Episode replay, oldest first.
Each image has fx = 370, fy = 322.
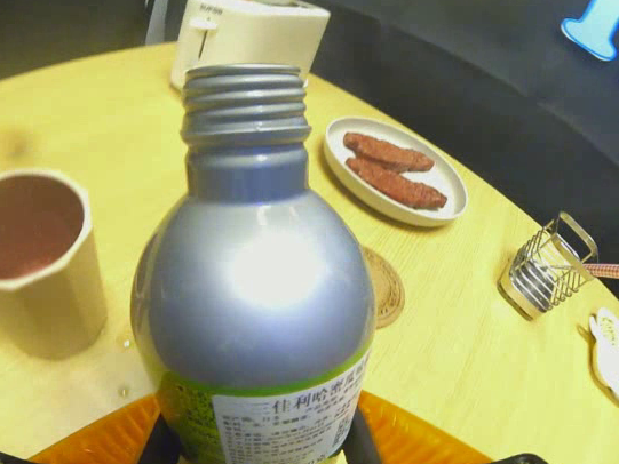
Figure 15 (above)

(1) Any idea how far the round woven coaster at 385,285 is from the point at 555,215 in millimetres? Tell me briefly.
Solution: I'd say 492 millimeters.
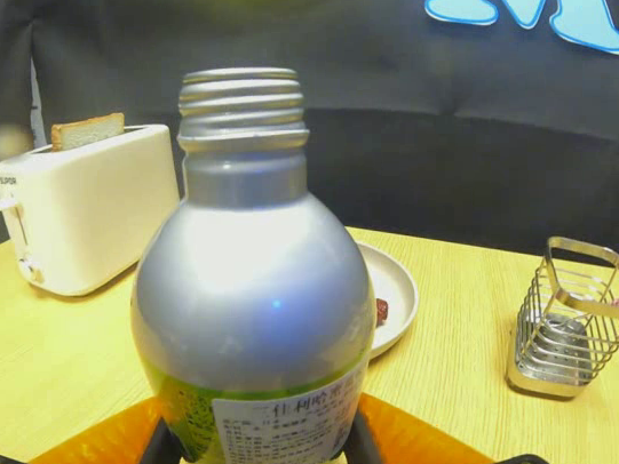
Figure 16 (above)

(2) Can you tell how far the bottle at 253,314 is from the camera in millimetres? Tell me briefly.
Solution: About 72 millimeters from the camera.
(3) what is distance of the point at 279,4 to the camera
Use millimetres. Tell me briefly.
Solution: It's 478 millimeters away.
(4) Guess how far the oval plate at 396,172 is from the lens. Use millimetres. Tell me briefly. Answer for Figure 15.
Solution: 470 millimeters.
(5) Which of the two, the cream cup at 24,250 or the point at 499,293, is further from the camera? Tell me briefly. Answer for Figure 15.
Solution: The point at 499,293, I'd say.
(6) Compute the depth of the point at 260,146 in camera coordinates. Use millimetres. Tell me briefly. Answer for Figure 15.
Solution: Estimated at 77 millimeters.
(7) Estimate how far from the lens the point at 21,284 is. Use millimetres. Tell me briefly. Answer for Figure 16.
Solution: The point at 21,284 sits about 370 millimeters away.
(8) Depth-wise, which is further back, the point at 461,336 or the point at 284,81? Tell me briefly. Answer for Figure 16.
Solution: The farther one is the point at 461,336.
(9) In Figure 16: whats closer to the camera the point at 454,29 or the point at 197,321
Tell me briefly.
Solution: The nearer one is the point at 197,321.
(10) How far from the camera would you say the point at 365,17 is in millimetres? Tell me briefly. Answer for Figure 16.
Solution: The camera is 452 millimeters from the point at 365,17.
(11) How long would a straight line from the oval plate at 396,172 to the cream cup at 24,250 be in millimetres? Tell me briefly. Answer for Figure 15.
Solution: Looks like 420 millimeters.
